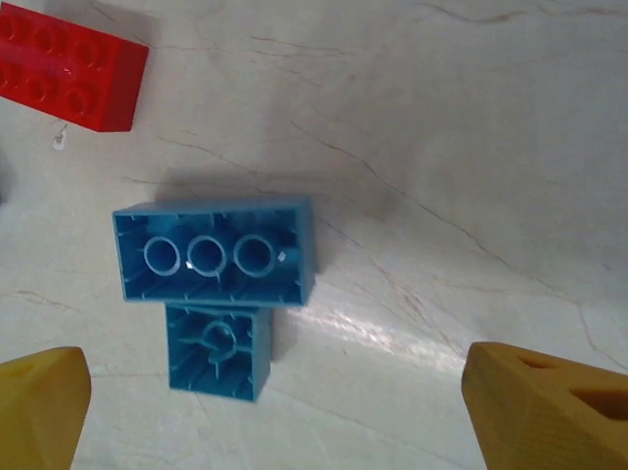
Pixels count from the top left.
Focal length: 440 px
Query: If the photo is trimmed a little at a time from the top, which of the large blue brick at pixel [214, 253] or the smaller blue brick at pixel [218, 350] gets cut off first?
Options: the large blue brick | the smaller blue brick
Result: the large blue brick
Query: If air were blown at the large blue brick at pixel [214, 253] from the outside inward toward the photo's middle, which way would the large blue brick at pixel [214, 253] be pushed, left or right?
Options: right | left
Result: right
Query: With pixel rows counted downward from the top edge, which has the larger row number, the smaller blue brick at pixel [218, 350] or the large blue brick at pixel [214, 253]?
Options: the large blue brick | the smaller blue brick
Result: the smaller blue brick
